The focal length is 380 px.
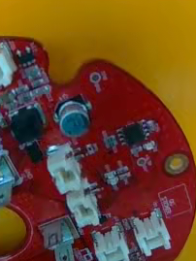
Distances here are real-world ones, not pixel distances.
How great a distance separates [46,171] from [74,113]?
0.018 metres

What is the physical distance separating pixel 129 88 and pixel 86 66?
0.012 m

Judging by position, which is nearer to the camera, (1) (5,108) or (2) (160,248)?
(1) (5,108)

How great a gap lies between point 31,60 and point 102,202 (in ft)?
0.141

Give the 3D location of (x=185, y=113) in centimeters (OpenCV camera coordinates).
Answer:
(2.5, -0.5, 11.0)

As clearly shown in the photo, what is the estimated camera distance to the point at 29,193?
0.323ft

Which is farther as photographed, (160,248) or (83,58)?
(160,248)

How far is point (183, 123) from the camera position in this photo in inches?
4.36

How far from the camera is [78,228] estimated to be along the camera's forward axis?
105 millimetres

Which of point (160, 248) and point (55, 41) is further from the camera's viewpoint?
point (160, 248)

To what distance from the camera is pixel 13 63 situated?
8.5 centimetres

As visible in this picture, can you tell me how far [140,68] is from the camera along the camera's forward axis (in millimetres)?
100

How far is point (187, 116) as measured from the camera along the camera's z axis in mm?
110

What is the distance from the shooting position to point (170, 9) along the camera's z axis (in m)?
0.096

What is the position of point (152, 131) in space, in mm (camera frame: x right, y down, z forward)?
(14, 0, 100)

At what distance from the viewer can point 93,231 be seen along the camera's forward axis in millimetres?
107

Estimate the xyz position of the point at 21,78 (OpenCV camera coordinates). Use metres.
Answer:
(-0.018, -0.012, 0.086)

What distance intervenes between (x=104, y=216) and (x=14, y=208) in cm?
2.5

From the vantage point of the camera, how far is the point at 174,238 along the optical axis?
116 millimetres

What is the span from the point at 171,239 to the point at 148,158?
0.029 m
